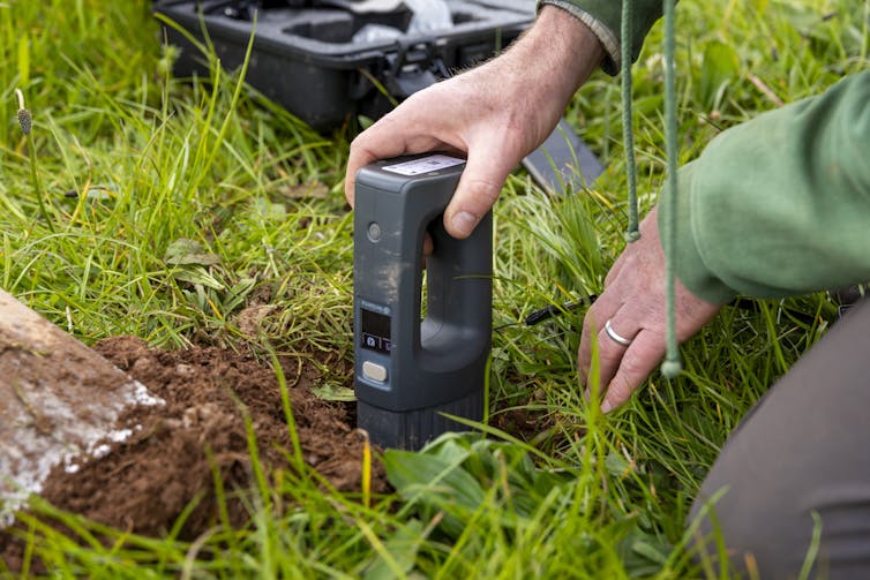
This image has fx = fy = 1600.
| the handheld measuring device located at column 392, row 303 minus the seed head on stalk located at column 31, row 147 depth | -19.0 centimeters |
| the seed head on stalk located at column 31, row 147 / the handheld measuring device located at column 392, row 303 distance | 36.3 centimeters |
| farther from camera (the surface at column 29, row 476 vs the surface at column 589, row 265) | the surface at column 589, row 265 |
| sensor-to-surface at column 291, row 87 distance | 155.4 centimeters |
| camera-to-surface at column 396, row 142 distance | 108.7 centimeters |
